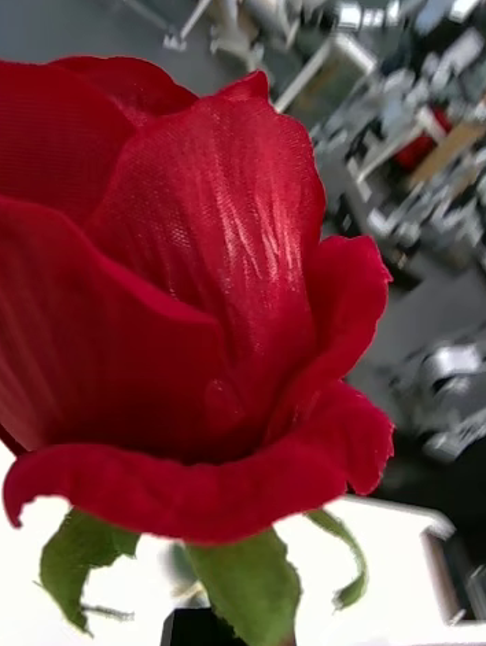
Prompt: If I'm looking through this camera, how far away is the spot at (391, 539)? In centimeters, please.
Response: 76.3

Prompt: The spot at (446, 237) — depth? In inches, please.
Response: 213.2

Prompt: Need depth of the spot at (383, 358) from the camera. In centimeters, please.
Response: 306.8

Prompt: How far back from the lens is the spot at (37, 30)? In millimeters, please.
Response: 2719

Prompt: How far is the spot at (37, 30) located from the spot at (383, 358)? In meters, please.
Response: 2.482

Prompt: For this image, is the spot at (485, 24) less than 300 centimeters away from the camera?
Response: Yes.

